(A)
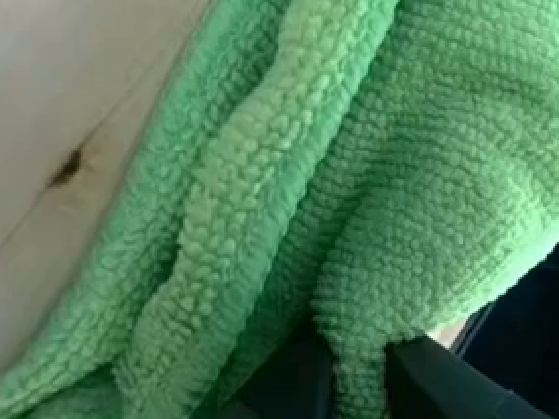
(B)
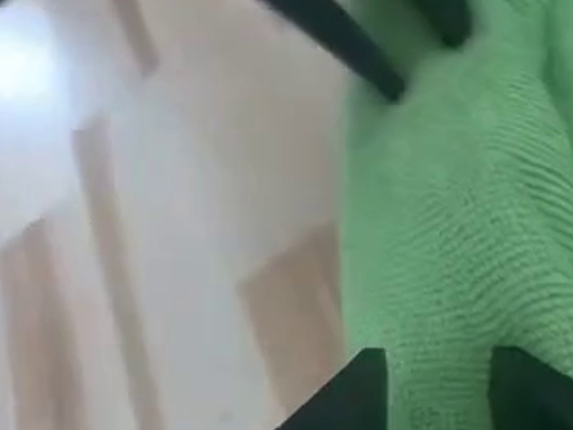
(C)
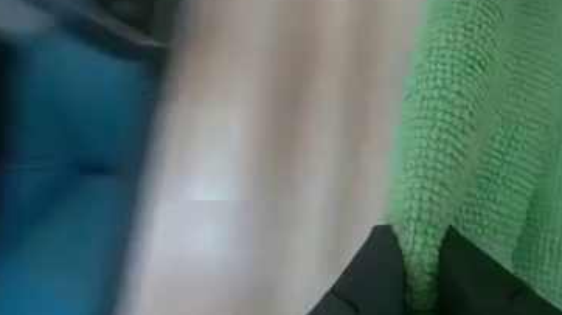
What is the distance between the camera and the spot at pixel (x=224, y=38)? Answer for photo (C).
around 22.6 cm

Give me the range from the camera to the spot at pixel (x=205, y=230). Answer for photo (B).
around 20.6 cm

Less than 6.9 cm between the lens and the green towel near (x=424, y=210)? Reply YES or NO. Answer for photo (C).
NO

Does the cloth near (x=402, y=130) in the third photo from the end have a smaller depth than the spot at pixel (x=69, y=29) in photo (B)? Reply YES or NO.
YES

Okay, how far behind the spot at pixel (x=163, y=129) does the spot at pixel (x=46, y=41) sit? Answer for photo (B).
around 7.4 cm

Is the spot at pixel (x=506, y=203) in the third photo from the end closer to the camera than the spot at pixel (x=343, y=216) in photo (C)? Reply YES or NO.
YES

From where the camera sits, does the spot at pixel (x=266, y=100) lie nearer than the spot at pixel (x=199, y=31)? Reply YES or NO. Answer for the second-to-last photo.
YES

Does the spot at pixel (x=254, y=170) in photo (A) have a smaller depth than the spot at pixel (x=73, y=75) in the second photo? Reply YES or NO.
YES

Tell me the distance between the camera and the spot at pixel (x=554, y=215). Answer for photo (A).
around 9.9 cm

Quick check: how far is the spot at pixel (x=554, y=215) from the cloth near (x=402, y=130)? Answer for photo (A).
around 2.7 cm

